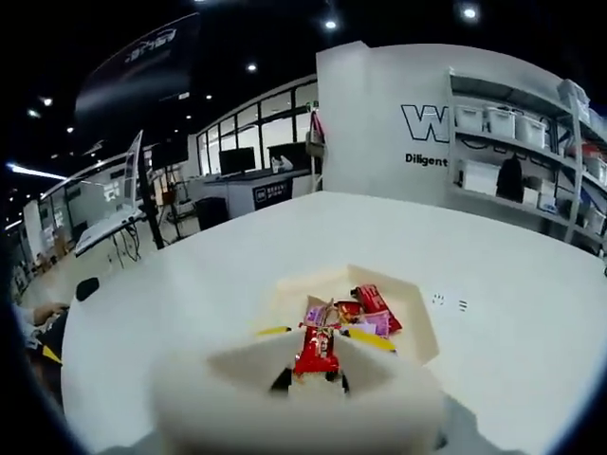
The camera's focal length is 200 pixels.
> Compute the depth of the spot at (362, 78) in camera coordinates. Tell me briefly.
The depth is 1.73m.
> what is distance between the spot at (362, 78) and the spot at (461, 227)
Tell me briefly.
I'd say 2.23m.
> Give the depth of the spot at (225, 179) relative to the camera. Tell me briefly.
Maybe 2.25m.
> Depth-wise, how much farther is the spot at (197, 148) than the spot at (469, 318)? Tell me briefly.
Roughly 4.68m farther from the camera.
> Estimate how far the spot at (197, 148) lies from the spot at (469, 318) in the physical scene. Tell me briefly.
Straight line: 6.70m.
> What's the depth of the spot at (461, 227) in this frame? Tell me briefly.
The spot at (461, 227) sits about 0.50m away.
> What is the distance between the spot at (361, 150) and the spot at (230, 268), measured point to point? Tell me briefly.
I get 2.23m.
